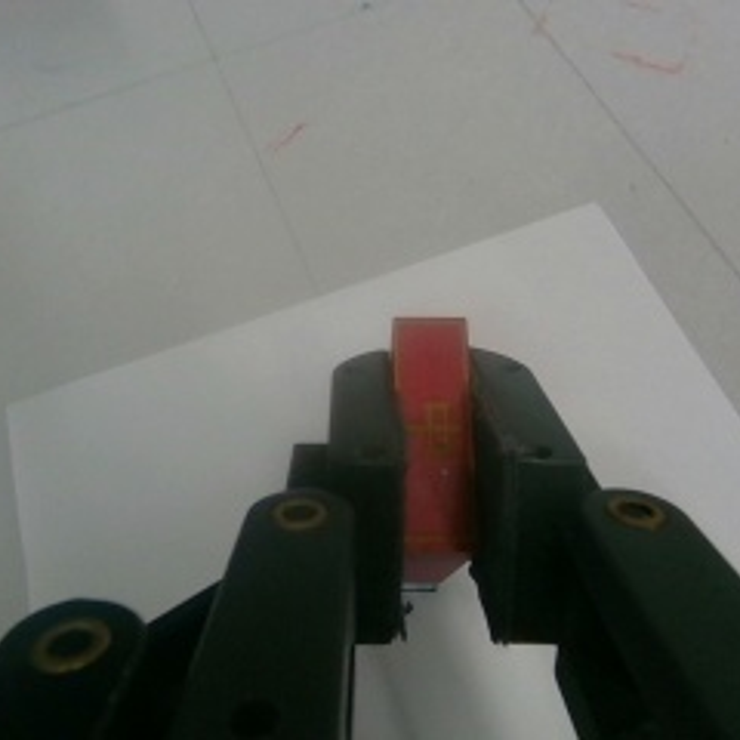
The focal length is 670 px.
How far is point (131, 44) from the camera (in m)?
0.20
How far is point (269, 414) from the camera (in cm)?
14.7
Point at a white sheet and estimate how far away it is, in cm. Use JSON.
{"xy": [177, 448], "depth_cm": 14.6}
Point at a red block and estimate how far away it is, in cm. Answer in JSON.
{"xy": [433, 442], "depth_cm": 9.3}
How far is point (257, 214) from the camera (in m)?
0.17
